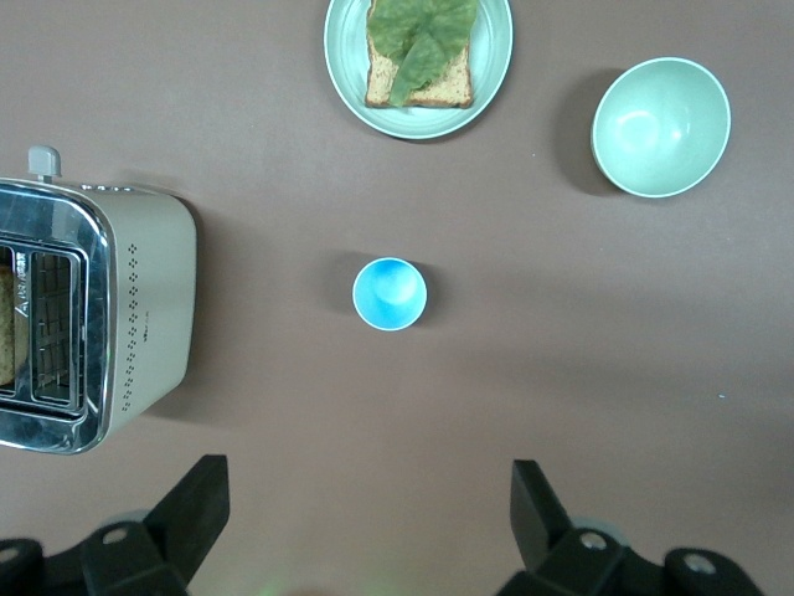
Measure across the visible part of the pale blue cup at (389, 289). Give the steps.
Actual size ≈ 8.3 cm
Edge pixels: (389, 257), (389, 330)
Apparent size = 330 - 257 = 73 px
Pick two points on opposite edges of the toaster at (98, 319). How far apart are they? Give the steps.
Actual size ≈ 24.2 cm
Edge pixels: (98, 185), (98, 443)
Apparent size = 443 - 185 = 258 px
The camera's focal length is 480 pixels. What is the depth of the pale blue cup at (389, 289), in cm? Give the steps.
Distance = focal length × actual size / apparent size = 480 × 8.3 / 73 = 54.6 cm
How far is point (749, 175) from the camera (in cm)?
53.6
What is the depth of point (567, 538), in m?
0.109
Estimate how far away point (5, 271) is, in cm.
41.8
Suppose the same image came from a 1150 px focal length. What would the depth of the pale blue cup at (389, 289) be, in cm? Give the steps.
Distance = focal length × actual size / apparent size = 1150 × 8.3 / 73 = 130.8 cm
